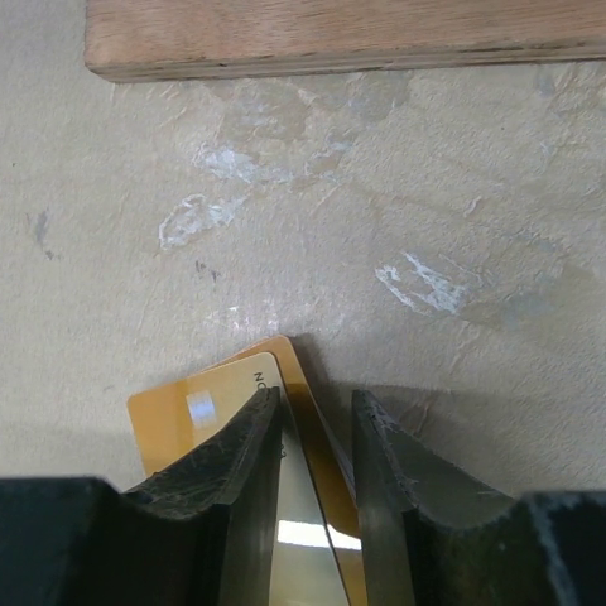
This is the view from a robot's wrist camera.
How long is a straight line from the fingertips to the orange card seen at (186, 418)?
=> 4.3 cm
